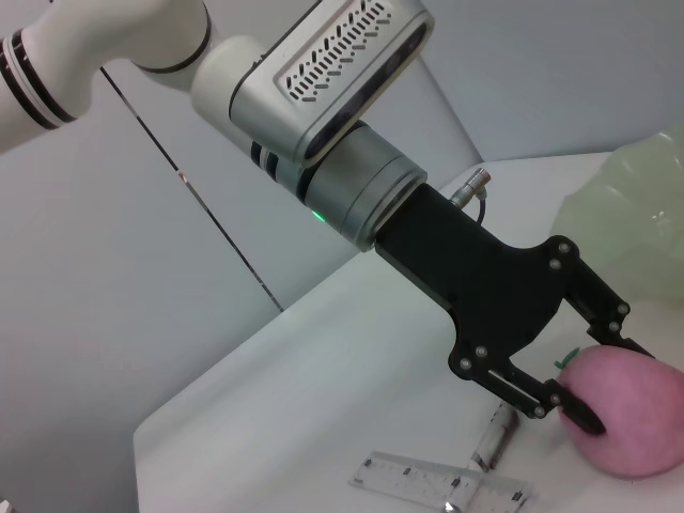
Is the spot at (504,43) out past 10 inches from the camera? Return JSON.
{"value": true}
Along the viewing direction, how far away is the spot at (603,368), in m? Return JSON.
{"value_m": 0.310}
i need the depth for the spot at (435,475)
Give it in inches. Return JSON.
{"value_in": 16.0}
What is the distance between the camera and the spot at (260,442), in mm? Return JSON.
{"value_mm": 580}
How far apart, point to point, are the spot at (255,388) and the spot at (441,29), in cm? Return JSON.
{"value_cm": 49.0}
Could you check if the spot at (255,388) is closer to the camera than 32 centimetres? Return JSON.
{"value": false}
